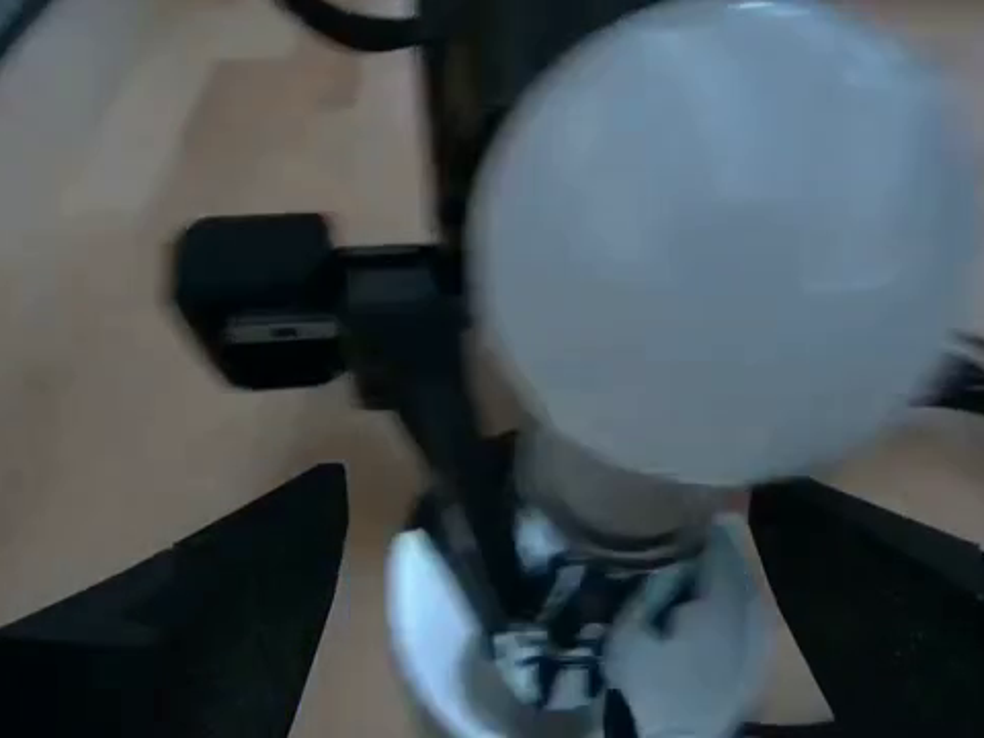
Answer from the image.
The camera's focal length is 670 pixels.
Operator: Would a move to the left bring the gripper in line with the lightbulb? Answer yes or no.
Robot: No
Operator: How far vertically does the lightbulb sit from the gripper's forward line, in the gripper's own frame?
Robot: Up by 5 cm
Operator: What's the depth of the lightbulb in this frame?
Robot: 7 cm
